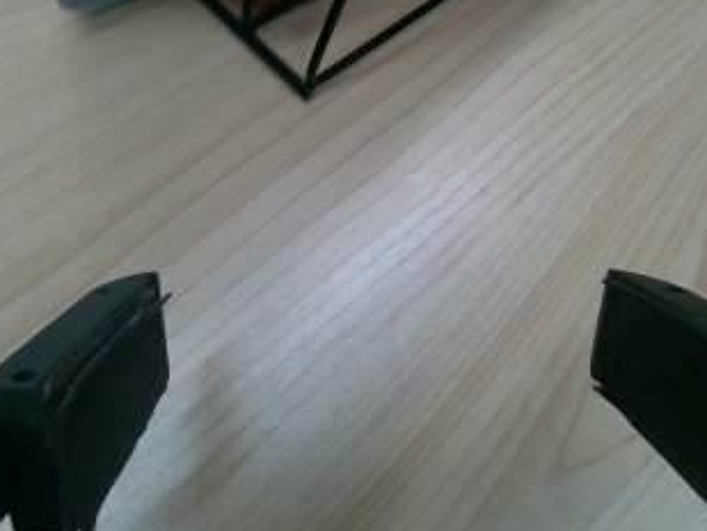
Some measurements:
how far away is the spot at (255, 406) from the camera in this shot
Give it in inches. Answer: The spot at (255, 406) sits about 4.9 in away.
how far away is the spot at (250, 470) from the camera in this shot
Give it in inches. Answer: The spot at (250, 470) sits about 4.7 in away.
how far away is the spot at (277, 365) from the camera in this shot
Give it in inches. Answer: The spot at (277, 365) sits about 5.1 in away.
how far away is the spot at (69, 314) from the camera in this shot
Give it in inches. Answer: The spot at (69, 314) sits about 2.9 in away.
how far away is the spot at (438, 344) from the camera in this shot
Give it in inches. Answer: The spot at (438, 344) sits about 5.3 in away.
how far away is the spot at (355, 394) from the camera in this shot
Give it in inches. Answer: The spot at (355, 394) sits about 5.1 in away.
